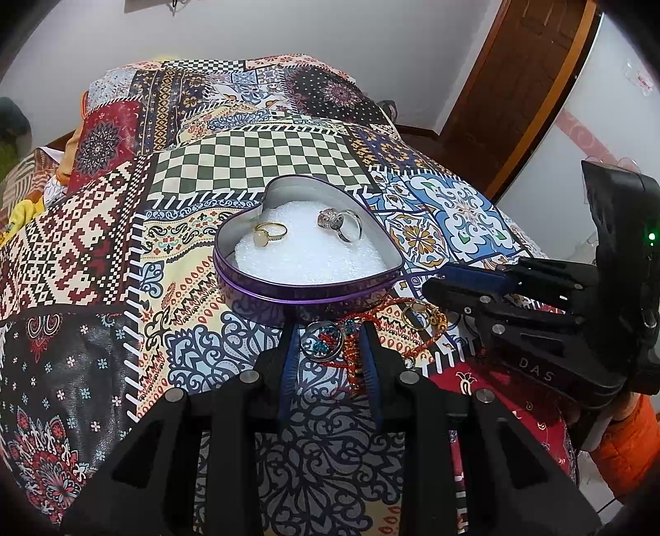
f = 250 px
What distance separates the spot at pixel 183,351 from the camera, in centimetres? 10.6 centimetres
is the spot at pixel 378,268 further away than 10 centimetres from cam yes
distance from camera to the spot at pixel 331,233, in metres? 0.154 metres
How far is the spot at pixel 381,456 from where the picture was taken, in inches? 3.3 inches
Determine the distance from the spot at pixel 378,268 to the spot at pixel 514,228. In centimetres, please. 26.5 centimetres
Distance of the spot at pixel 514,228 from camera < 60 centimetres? yes
